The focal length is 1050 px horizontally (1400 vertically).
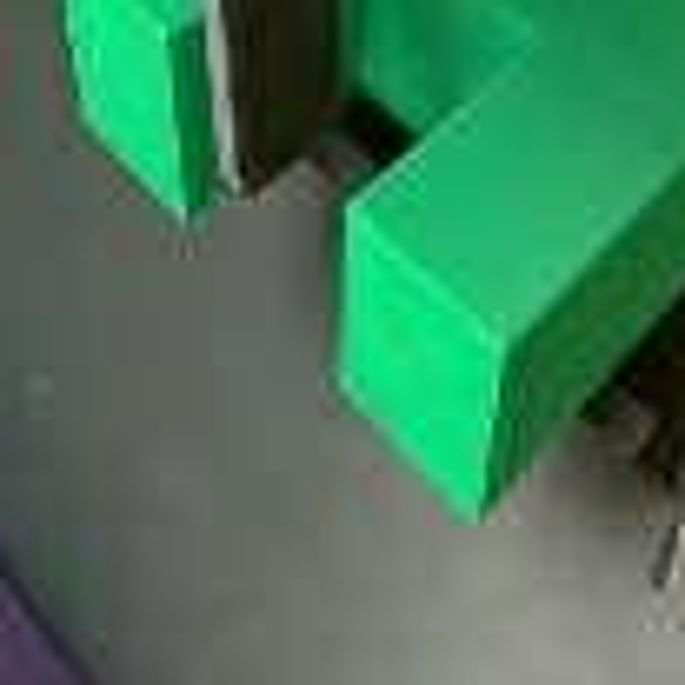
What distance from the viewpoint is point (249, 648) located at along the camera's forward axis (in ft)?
0.84

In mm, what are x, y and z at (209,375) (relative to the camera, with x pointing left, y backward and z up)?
(34, -274, -7)

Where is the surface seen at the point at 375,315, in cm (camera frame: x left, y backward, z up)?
(-0.5, -16.0, 0.3)

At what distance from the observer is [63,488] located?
290 millimetres

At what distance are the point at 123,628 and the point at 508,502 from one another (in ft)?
0.35

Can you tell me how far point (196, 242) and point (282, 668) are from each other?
88 millimetres

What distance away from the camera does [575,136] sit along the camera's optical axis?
16.4 centimetres

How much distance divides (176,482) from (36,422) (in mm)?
49

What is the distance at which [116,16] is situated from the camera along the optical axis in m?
0.18

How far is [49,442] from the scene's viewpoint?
0.29m

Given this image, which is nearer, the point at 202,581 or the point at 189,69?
the point at 189,69

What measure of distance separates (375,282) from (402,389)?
0.046 feet

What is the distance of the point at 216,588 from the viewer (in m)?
0.26

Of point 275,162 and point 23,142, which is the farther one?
point 23,142

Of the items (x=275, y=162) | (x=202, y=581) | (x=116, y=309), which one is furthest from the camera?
(x=116, y=309)

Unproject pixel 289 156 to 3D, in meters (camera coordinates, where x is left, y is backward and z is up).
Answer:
(0.009, -0.180, 0.023)

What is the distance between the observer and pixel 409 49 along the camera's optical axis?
203 millimetres

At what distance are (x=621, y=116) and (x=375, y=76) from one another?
0.06m

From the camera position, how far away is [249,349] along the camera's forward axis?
27.0 centimetres

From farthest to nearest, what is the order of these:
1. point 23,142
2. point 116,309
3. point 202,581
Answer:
point 23,142
point 116,309
point 202,581

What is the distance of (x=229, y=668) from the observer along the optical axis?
0.848 feet
